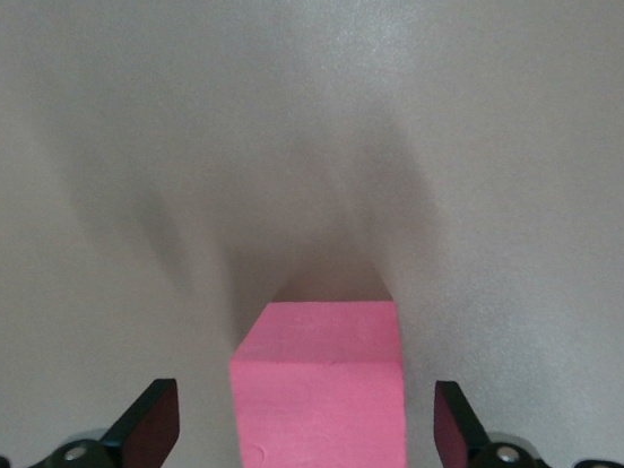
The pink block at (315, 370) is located 1.0 in from the end effector's fingertips.
